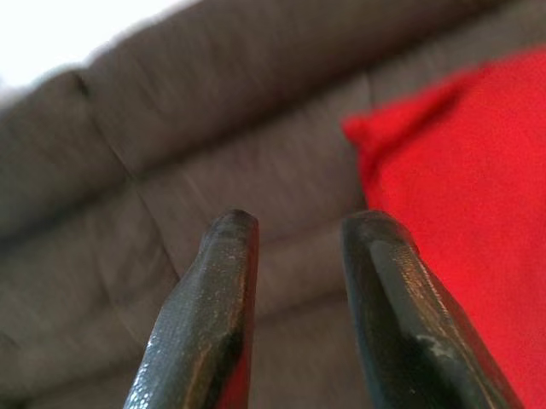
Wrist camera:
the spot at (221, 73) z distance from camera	46.6 cm
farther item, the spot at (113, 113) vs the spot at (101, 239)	the spot at (101, 239)
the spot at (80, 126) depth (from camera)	54.8 cm
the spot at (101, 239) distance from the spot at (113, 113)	23.7 cm
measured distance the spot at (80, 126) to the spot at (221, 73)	25.5 cm
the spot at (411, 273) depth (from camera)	6.3 cm
